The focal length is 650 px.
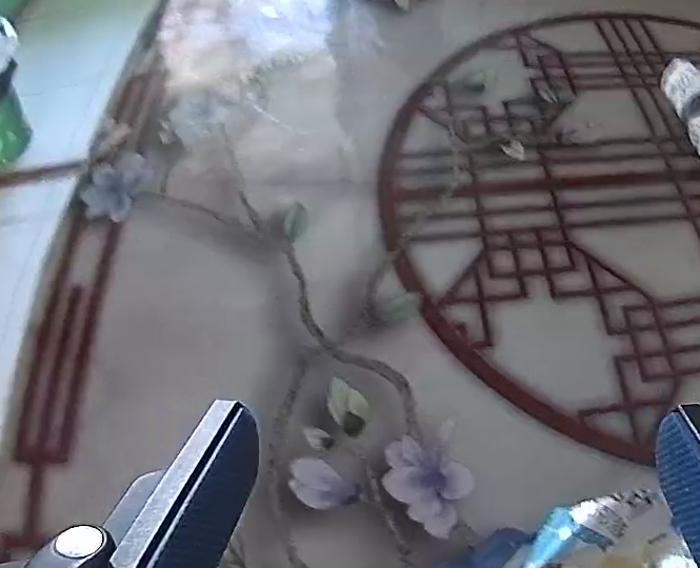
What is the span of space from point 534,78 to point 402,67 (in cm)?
10.6

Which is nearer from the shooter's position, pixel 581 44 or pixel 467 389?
pixel 467 389

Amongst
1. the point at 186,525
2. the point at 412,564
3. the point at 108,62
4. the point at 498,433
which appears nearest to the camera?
the point at 186,525

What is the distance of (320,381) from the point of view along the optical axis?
34.2cm

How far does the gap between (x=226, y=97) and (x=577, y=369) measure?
0.344m

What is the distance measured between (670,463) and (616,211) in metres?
0.316

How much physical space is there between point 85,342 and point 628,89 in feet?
1.408

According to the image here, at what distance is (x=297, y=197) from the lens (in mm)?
425

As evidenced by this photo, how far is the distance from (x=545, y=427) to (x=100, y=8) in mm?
2445

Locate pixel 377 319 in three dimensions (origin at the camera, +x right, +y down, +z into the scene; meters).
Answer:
(0.015, 0.020, 0.361)

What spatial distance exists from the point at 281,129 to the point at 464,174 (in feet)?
0.466

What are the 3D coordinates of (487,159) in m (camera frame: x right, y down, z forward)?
(0.092, -0.084, 0.424)

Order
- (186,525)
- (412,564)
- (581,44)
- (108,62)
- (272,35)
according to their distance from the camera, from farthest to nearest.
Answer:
1. (108,62)
2. (272,35)
3. (581,44)
4. (412,564)
5. (186,525)

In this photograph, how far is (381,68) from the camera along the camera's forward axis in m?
0.499

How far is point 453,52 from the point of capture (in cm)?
50.3

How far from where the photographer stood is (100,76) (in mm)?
1903

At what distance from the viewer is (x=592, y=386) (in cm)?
31.7

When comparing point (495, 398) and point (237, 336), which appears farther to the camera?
point (237, 336)

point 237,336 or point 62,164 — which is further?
point 62,164

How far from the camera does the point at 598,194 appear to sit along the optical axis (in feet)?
1.290

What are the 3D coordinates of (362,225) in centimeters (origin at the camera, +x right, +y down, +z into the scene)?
(0.8, -3.6, 40.2)

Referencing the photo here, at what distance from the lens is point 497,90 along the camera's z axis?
18.34 inches

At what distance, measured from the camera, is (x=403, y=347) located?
34.8 centimetres
